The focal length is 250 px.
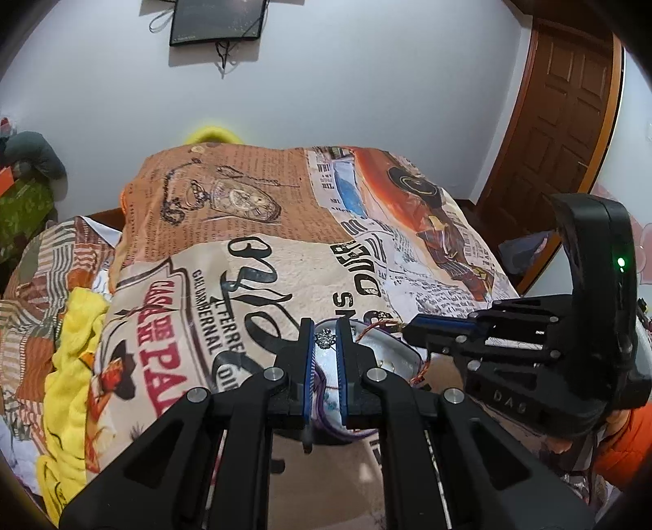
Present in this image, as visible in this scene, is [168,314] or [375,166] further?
[375,166]

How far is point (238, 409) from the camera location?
0.061 metres

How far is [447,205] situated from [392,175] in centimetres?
17.1

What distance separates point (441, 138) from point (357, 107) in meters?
0.709

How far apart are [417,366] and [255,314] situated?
15.0 cm

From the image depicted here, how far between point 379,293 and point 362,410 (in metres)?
0.223

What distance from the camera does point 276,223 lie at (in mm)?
393

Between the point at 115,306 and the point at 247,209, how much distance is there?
0.264m

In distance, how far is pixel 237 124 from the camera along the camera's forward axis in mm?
1027

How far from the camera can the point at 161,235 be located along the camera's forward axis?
32.1cm

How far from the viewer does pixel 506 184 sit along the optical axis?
1585mm

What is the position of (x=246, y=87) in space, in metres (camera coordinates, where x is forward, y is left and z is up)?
(0.912, 0.372, 0.812)

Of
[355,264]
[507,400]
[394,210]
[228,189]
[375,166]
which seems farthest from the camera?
[375,166]

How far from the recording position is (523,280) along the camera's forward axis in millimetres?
1034

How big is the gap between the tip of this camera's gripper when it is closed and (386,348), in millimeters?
103

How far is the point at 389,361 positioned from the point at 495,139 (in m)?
2.235

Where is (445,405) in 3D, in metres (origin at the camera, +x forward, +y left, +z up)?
(0.062, -0.037, -0.044)

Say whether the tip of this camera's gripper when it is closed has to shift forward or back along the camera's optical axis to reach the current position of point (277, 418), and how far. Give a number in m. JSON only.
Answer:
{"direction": "back", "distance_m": 0.065}

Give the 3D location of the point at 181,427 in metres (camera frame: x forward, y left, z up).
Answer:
(0.052, 0.042, -0.047)

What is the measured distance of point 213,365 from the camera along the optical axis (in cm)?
17.9

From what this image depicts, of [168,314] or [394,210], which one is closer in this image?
[168,314]

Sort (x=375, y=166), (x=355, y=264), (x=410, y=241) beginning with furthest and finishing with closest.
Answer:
(x=375, y=166)
(x=410, y=241)
(x=355, y=264)

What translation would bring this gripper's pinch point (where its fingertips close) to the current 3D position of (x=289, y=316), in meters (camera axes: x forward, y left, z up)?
(0.100, 0.034, -0.016)

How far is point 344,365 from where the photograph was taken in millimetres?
88

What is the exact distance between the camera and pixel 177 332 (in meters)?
0.186

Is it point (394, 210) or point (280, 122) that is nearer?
point (394, 210)

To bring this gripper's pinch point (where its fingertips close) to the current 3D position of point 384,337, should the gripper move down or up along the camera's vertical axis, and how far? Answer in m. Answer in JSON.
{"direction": "down", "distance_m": 0.032}
